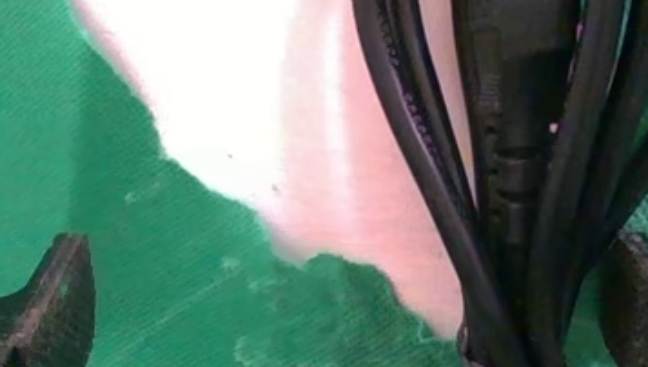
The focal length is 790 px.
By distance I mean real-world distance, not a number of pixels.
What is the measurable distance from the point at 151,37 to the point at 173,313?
66 mm

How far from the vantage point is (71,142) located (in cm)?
18.7

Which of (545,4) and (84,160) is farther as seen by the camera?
(84,160)

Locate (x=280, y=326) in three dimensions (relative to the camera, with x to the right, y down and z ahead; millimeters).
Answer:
(-10, 33, 183)

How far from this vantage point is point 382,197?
0.553ft

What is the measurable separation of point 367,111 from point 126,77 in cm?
5.6

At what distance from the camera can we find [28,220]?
19.6cm

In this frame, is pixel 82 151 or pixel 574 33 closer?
pixel 574 33

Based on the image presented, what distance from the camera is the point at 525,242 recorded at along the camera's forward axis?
14.3 centimetres

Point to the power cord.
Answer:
[510,135]

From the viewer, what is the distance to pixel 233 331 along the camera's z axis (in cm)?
18.7

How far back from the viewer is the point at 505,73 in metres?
0.137

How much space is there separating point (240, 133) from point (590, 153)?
74 mm

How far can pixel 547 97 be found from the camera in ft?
0.449

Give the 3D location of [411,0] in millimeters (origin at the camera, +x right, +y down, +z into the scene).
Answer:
(16, -33, 145)

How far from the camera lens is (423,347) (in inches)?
6.89
